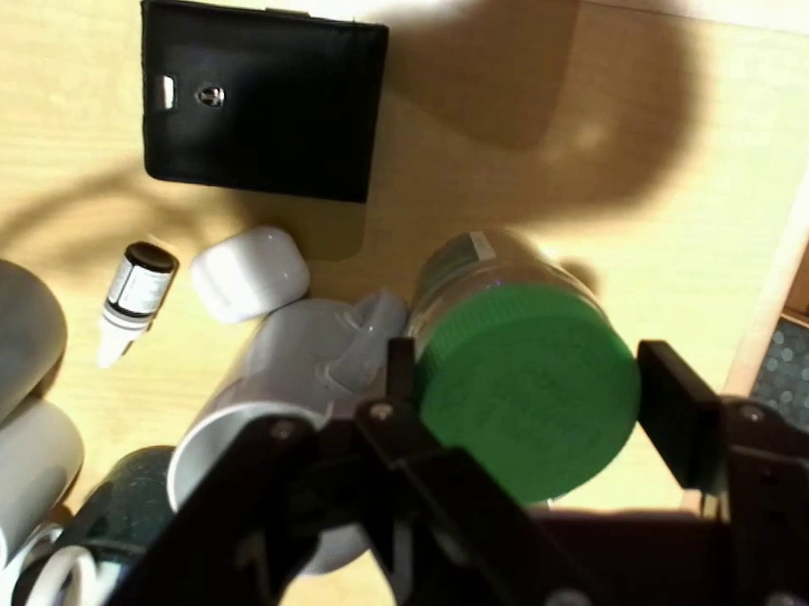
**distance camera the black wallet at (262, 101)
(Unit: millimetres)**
about 284 millimetres

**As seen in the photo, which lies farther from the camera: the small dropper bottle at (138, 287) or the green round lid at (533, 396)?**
the small dropper bottle

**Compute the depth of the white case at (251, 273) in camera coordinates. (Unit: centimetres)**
about 32.4 centimetres

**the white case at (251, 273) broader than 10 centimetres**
no

